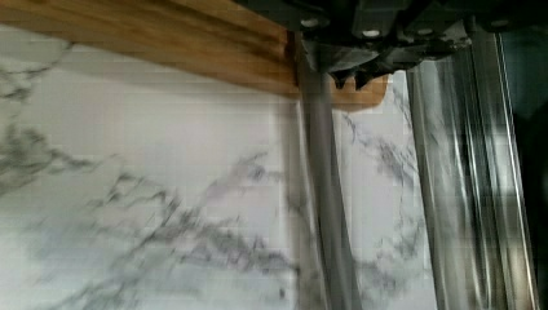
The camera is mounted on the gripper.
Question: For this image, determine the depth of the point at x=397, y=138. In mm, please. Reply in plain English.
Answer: Measured from the camera, the point at x=397, y=138 is 313 millimetres away.

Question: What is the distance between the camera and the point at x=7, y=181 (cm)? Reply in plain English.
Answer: The range from the camera to the point at x=7, y=181 is 15.4 centimetres.

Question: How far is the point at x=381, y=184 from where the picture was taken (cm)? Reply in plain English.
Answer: The range from the camera to the point at x=381, y=184 is 29.4 centimetres.

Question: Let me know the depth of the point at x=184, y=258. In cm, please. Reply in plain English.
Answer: The point at x=184, y=258 sits 19.2 centimetres from the camera.

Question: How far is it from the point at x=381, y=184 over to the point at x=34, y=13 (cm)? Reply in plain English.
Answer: The segment joining the point at x=381, y=184 and the point at x=34, y=13 has a length of 23.4 centimetres.

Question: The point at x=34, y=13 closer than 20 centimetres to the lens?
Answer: yep

